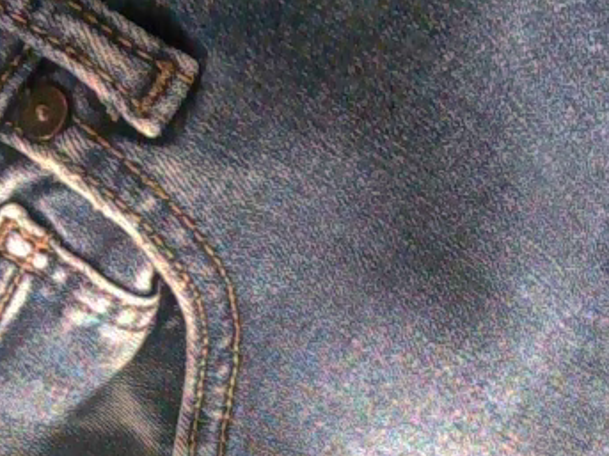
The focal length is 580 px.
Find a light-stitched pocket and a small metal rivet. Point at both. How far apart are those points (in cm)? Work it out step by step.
Light-stitched pocket: at (41, 327), depth ~ 13.1 cm
Small metal rivet: at (45, 110), depth ~ 11.5 cm
Gap in the image plane ~ 4.5 cm
Depth gap = 13.1 - 11.5 = 1.6 cm
Total distance = sqrt(gap in the image plane**2 + depth gap**2) = sqrt(4.5**2 + 1.6**2) = 4.8 cm
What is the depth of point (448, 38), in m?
0.116
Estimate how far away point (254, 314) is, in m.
0.138
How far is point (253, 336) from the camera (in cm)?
14.0
